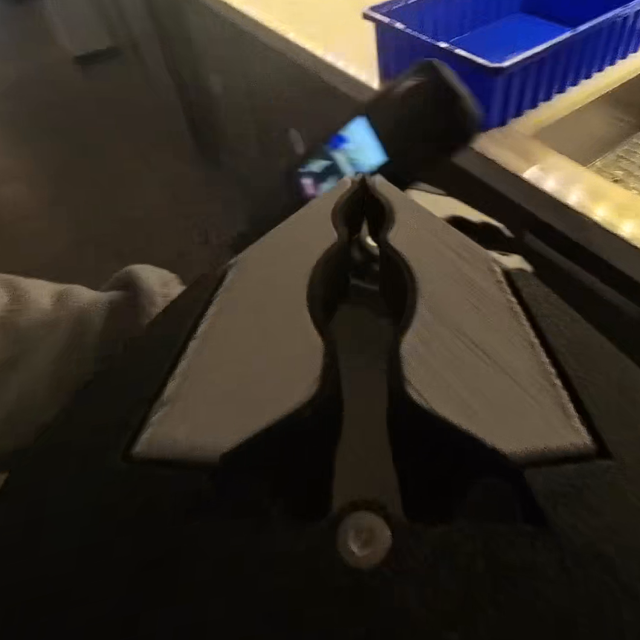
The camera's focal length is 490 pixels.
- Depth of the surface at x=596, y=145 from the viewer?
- 74.3 centimetres.
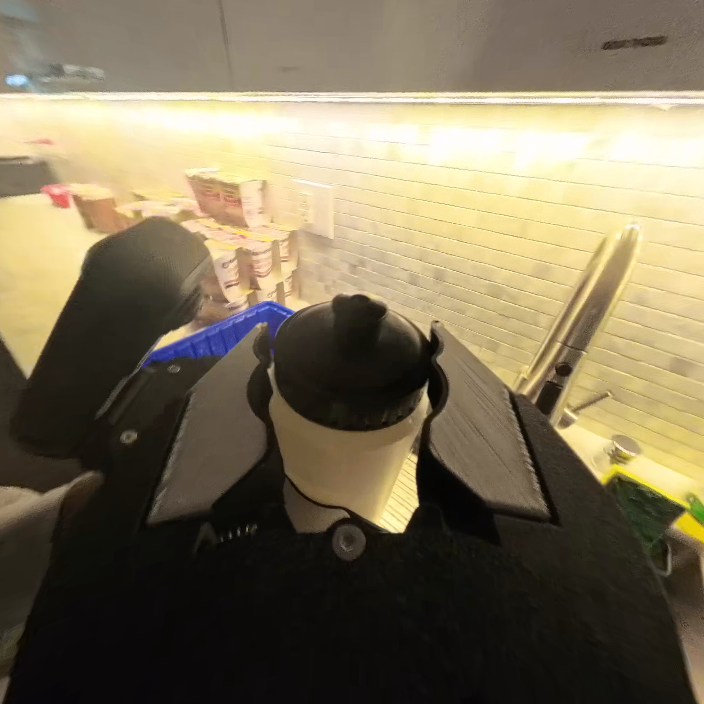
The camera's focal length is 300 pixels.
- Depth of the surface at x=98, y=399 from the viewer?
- 10.3 centimetres.
